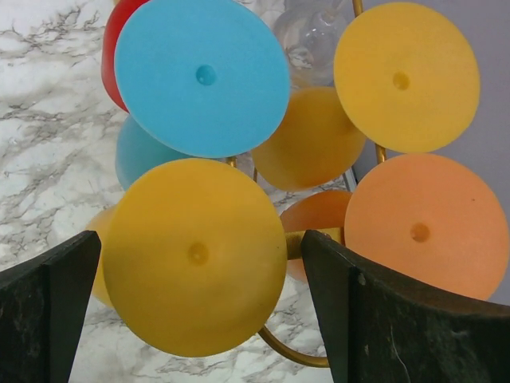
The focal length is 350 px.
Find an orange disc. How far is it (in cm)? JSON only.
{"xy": [426, 223], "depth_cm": 15.9}
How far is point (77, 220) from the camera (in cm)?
46.1
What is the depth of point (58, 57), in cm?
48.3
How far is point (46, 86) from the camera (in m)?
0.476
